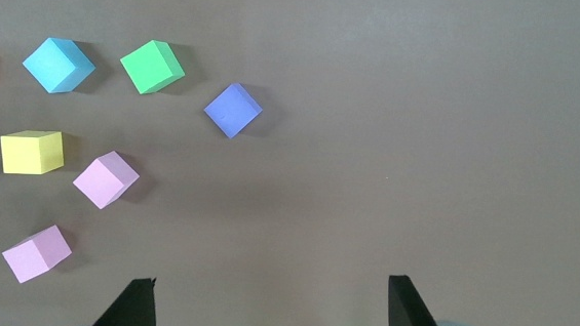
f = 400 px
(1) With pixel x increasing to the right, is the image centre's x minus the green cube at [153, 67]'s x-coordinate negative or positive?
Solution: positive
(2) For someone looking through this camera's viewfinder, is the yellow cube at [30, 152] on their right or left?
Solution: left
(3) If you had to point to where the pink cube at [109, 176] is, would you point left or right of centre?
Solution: left
